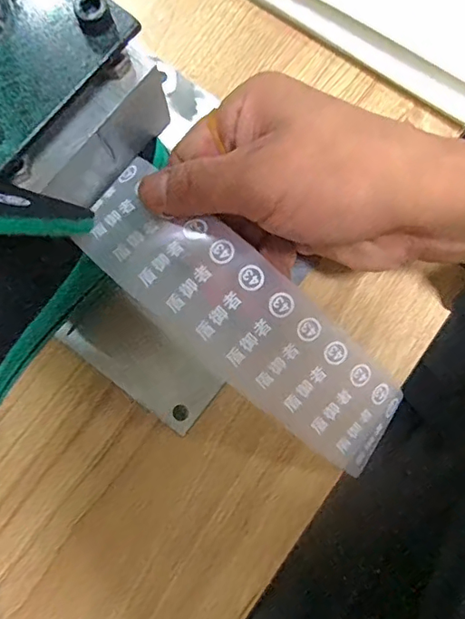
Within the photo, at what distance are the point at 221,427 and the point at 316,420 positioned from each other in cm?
4.4

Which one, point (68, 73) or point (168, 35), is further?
point (168, 35)

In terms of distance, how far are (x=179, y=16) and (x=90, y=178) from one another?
11.6 centimetres

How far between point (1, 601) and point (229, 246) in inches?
6.94

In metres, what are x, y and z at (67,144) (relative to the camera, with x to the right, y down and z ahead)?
(-0.064, -0.064, 0.204)

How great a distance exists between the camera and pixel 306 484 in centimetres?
22.1

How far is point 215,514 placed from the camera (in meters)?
0.22

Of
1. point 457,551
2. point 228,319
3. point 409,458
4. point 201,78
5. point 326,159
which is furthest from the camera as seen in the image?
point 409,458

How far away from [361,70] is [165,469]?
222 millimetres

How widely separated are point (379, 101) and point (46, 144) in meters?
0.17

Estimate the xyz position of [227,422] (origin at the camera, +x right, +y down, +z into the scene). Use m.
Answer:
(-0.002, 0.051, 0.229)

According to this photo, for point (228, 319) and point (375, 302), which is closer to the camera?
point (228, 319)

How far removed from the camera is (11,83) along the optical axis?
0.606 ft

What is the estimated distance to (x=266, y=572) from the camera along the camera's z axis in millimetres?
213

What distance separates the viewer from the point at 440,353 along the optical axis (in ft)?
1.38

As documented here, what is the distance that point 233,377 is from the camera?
0.673ft

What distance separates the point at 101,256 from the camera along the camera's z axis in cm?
21.4

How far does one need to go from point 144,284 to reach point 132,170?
5.8 centimetres

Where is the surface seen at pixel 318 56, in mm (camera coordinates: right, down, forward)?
(45, -132, 272)

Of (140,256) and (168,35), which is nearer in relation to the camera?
(140,256)

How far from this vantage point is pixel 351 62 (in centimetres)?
27.0

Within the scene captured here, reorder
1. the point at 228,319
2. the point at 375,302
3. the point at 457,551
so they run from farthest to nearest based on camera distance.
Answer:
1. the point at 457,551
2. the point at 375,302
3. the point at 228,319

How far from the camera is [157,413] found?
0.23 m
